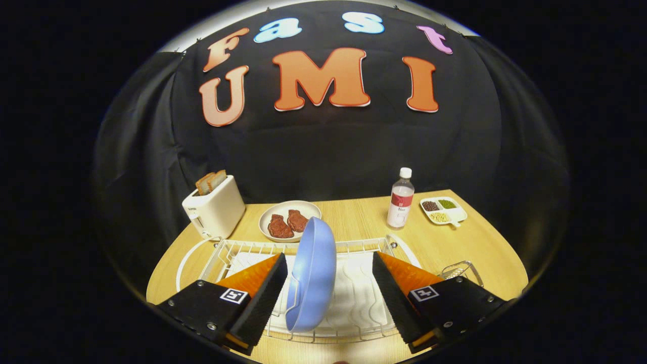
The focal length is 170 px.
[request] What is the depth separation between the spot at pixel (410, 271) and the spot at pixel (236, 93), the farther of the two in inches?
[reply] 15.7 inches
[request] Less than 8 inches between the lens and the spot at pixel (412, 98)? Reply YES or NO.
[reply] NO
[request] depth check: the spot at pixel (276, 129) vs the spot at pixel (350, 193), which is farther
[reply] the spot at pixel (350, 193)
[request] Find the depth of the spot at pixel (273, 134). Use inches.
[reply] 23.5 inches
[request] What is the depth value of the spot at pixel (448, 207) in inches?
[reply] 18.5 inches
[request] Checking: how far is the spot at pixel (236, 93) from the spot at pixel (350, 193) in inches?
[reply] 27.9 inches
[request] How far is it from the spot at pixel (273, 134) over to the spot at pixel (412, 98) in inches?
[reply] 22.5 inches
